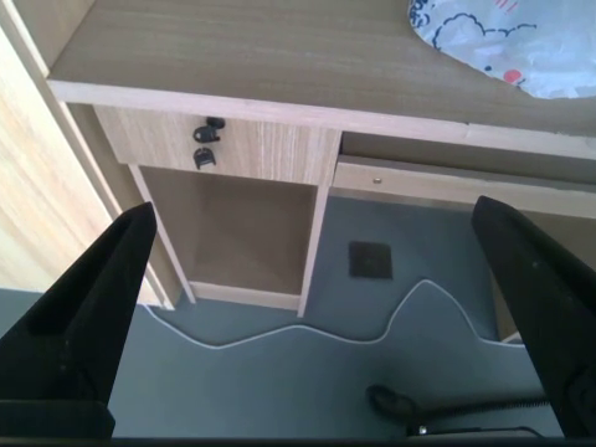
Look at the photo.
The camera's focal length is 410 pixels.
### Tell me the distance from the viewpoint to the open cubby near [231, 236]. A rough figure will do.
103 centimeters

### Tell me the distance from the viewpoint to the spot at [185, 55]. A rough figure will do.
47 centimeters

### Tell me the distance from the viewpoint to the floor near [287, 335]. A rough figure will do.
105 centimeters

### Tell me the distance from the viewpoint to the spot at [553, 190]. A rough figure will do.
54 centimeters

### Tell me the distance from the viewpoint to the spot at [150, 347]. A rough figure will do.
101 centimeters

